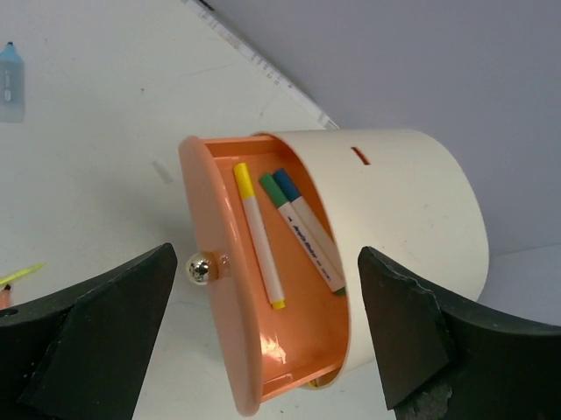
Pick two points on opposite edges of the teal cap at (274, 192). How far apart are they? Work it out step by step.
Physical span ≈ 3.0 cm
Edge pixels: (263, 175), (282, 204)
Apparent span = √((282 − 263)² + (204 − 175)²) = 35 px
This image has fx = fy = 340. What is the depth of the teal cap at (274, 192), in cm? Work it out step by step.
Depth = focal length × physical span / apparent span = 340 × 3.0 / 35 = 29.1 cm
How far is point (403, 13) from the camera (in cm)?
43.0
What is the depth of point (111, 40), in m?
0.468
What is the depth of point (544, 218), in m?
0.545
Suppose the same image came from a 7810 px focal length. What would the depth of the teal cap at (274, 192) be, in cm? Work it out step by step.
Depth = focal length × physical span / apparent span = 7810 × 3.0 / 35 = 669.4 cm
